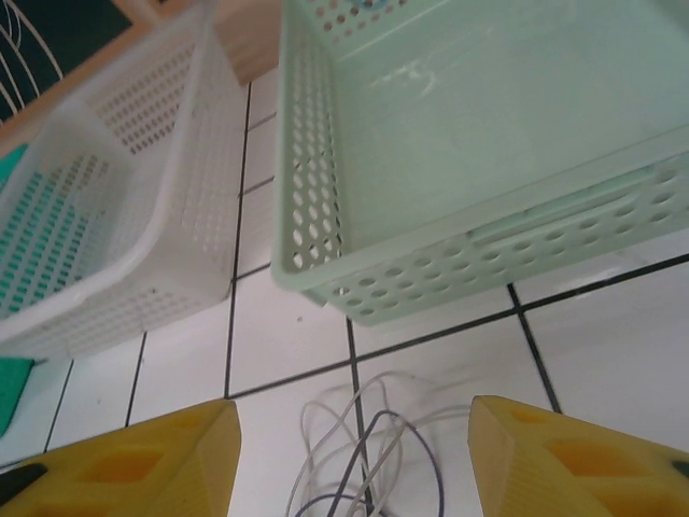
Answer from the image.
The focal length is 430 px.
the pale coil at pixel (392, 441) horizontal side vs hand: right
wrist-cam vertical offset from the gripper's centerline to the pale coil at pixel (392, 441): down 11.2 centimeters
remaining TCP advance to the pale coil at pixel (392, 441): 9.1 centimeters
